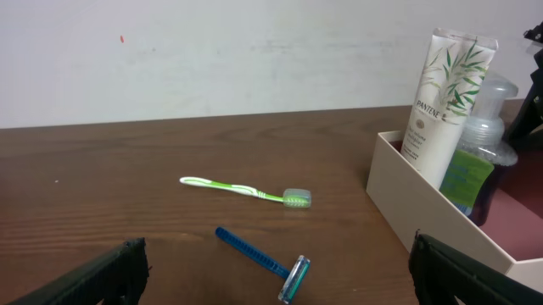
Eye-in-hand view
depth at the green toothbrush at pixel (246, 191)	0.37 metres
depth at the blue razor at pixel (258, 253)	0.29 metres
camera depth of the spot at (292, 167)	0.44 metres
